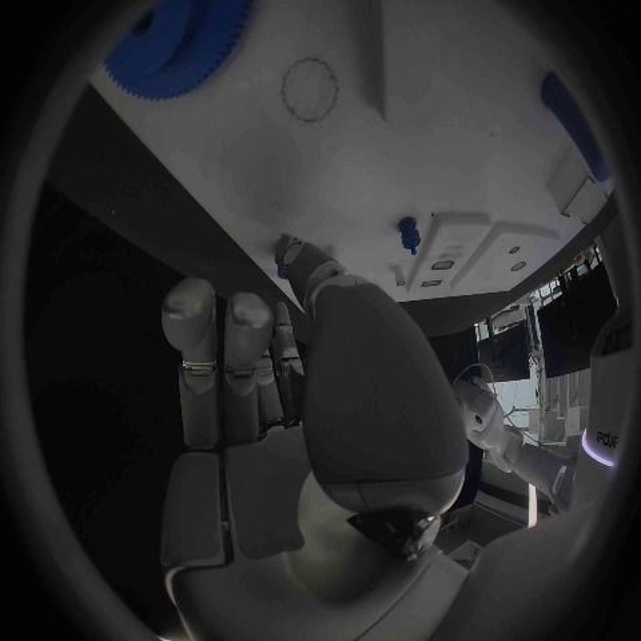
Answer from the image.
Operator: Work out how far the small blue peg at (409, 237) is from the camera's viewpoint.
(1) 0.06 metres
(2) 0.11 metres
(3) 0.03 metres
(4) 0.23 metres
Robot: (2)
Operator: I'd like the distance from the camera to the surface at (266, 241).
(1) 0.08 metres
(2) 0.04 metres
(3) 0.14 metres
Robot: (3)
Operator: Would you say the surface at (242, 171) lies more than 0.05 metres from where the camera is?
(1) No
(2) Yes
Robot: (2)
Operator: Give the depth of the surface at (267, 225) relative to the camera.
(1) 0.24 metres
(2) 0.12 metres
(3) 0.06 metres
Robot: (2)
